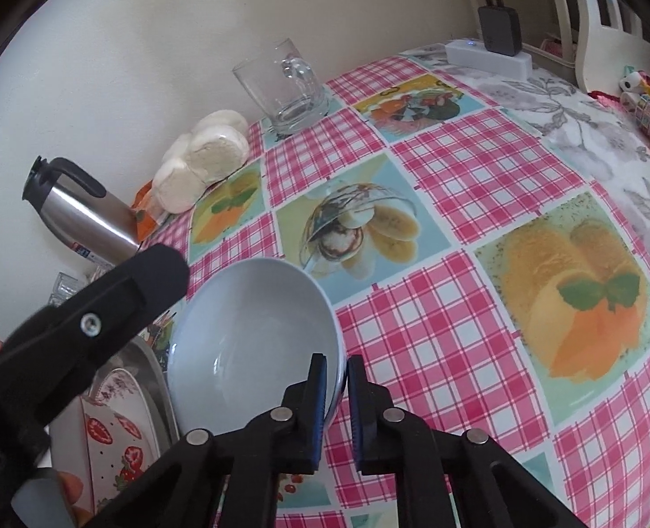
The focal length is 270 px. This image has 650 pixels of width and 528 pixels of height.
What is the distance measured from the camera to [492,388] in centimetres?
11.0

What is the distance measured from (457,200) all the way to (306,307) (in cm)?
12.9

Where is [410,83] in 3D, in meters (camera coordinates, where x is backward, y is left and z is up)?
(-0.277, -0.103, 0.230)

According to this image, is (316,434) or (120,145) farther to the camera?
(120,145)

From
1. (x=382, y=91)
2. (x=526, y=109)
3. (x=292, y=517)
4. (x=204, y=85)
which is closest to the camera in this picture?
(x=292, y=517)

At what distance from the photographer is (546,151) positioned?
6.14 inches

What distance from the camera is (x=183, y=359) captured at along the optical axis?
145mm

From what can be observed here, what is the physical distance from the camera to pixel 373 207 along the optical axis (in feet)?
0.658

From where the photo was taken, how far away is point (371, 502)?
0.345ft

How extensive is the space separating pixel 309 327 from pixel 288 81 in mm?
281

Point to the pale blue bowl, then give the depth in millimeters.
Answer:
[253, 331], 153 millimeters

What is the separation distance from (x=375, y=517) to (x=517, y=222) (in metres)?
0.200

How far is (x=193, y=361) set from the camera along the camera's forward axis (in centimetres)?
14.9

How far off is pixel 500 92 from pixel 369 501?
1.243 ft

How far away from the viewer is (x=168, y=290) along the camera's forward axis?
0.073 meters

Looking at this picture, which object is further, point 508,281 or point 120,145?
point 120,145

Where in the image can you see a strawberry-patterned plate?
(114,442)

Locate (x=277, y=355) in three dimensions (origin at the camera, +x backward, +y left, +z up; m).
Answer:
(-0.143, 0.027, -0.050)

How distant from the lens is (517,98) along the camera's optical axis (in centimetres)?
19.6
